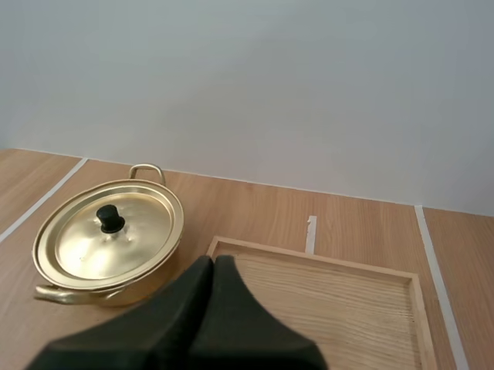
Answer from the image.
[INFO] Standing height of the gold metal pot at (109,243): 99 millimetres
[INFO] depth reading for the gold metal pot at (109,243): 337 millimetres
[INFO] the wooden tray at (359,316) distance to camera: 338 millimetres
